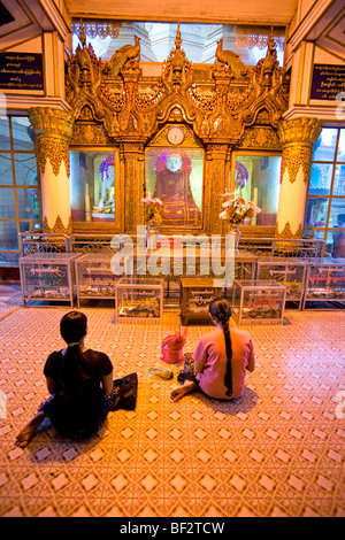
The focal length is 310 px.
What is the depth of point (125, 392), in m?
2.84
